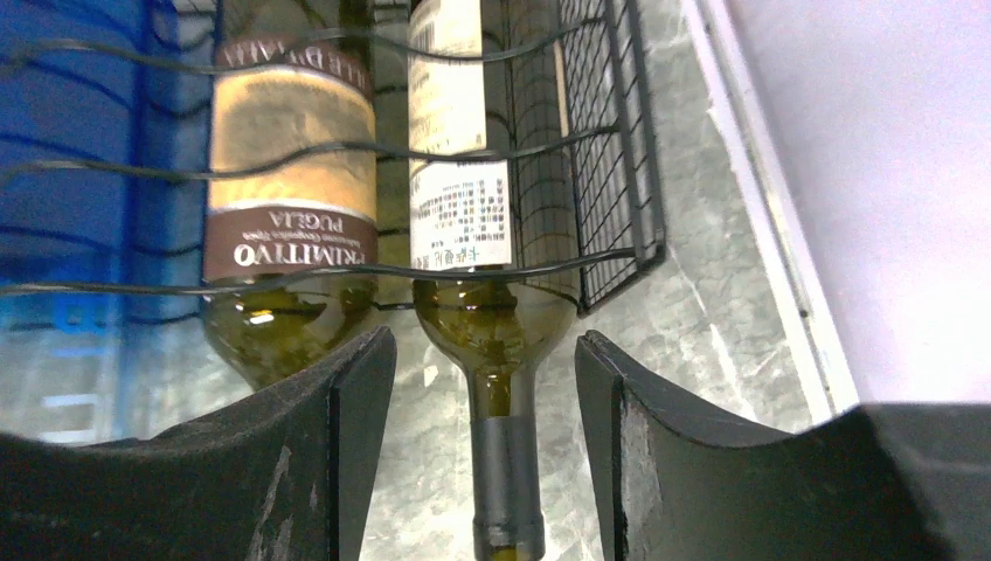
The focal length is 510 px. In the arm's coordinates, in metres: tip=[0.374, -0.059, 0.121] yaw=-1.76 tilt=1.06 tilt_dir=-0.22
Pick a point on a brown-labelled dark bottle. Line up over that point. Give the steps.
Brown-labelled dark bottle: at (292, 210)
Going straight down, the gripper lands at: (484, 351)
Error right in the picture ≈ -0.075 m
Error up in the picture ≈ 0.054 m
Picture right, in the arm's axes = (cos(yaw), sin(yaw)) = (cos(-1.76), sin(-1.76)) = (-0.188, -0.982)
Picture up, in the arm's axes = (-sin(yaw), cos(yaw)) = (0.982, -0.188)
Move = error right * picture right + error up * picture up = -0.075 * (-0.188, -0.982) + 0.054 * (0.982, -0.188) = (0.067, 0.063) m
Target = tip + move = (0.374, -0.059) + (0.067, 0.063) = (0.441, 0.004) m
Length of the move = sqrt(0.067^2 + 0.063^2) = 0.092 m
Lined up to begin with (within 0.02 m)? 0.092 >= 0.02, so no
